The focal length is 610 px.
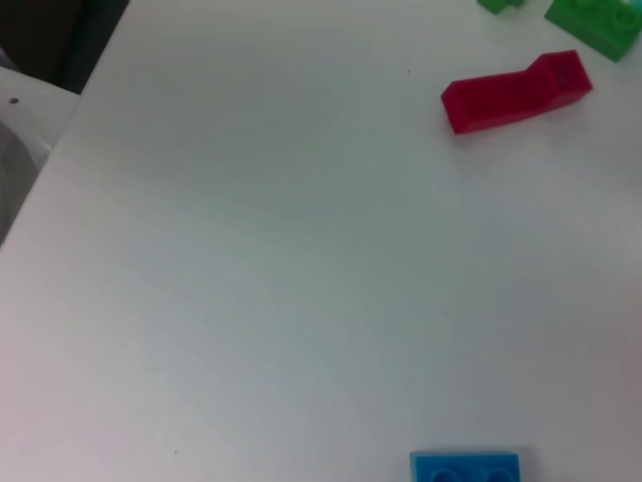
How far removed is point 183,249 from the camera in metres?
0.204

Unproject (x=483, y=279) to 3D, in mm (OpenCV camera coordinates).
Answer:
(52, 12, 202)

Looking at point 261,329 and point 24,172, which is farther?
point 24,172

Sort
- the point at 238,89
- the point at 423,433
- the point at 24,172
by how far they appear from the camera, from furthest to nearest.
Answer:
the point at 24,172
the point at 238,89
the point at 423,433

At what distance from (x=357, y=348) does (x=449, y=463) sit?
44 millimetres

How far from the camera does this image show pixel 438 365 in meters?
0.196

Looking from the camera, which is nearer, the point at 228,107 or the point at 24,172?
the point at 228,107

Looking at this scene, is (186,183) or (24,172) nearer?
(186,183)

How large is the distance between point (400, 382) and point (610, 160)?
105 mm

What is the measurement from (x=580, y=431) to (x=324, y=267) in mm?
95

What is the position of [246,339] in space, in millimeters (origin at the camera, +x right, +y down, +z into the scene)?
(-26, 31, 197)

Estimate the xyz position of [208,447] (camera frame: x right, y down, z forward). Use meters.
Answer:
(-0.037, 0.063, 0.190)

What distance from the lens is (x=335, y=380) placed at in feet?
0.639

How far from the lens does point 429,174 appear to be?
0.210 m

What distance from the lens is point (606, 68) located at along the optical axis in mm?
219

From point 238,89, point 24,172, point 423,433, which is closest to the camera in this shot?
point 423,433

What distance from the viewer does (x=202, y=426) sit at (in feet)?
0.627

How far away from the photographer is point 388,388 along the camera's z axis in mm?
194

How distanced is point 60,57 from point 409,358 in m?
0.930

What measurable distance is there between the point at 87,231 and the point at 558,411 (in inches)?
6.44

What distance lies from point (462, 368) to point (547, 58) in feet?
0.352

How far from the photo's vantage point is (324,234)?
20.5 centimetres

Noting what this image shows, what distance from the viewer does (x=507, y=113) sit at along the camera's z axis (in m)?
0.204
